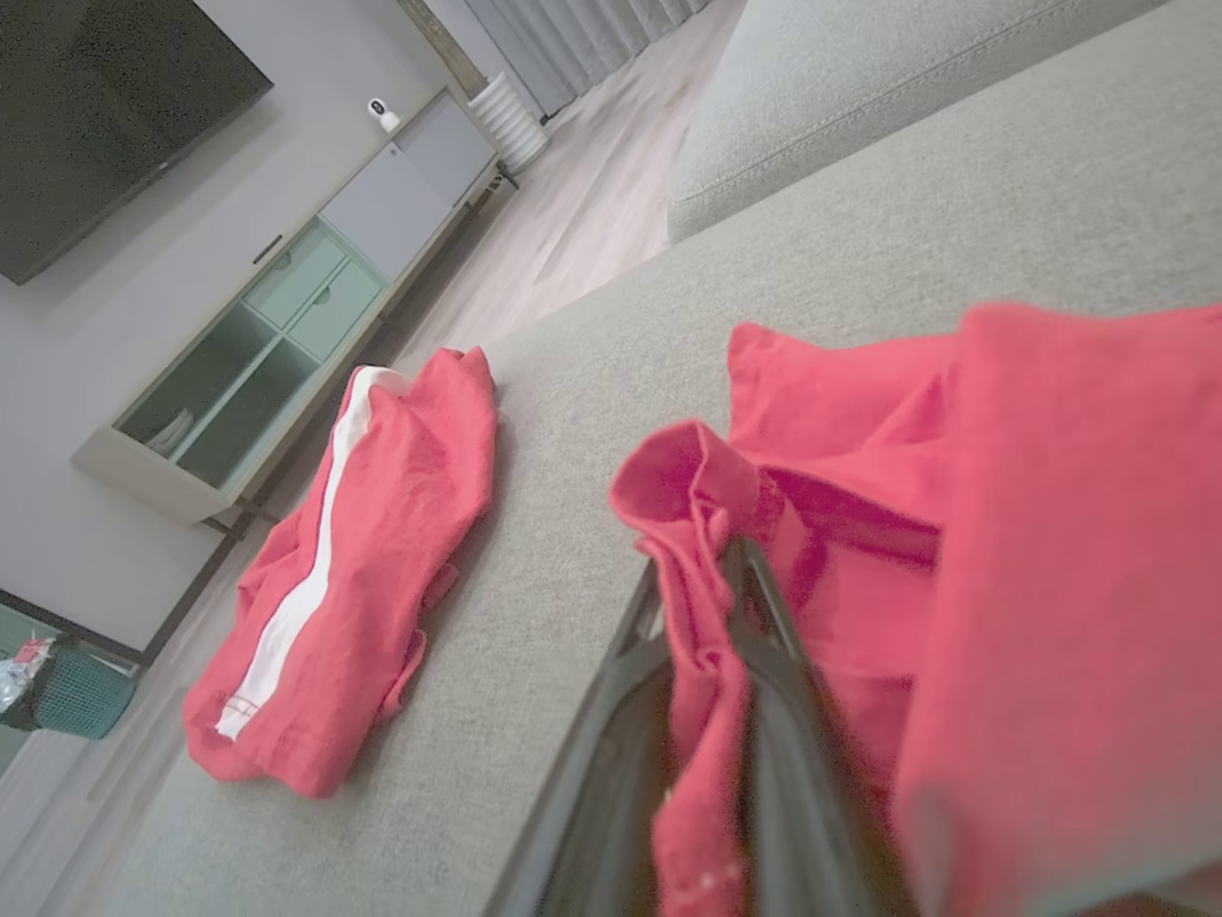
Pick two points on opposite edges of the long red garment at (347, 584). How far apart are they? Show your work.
Real span ≈ 22.7 cm
Opposite edges: (260, 775), (454, 352)
Span in pixels = √((454 − 260)² + (775 − 352)²) = 465 px
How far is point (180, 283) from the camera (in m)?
2.063
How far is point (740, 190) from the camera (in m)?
0.511
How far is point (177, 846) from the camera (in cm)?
31.5
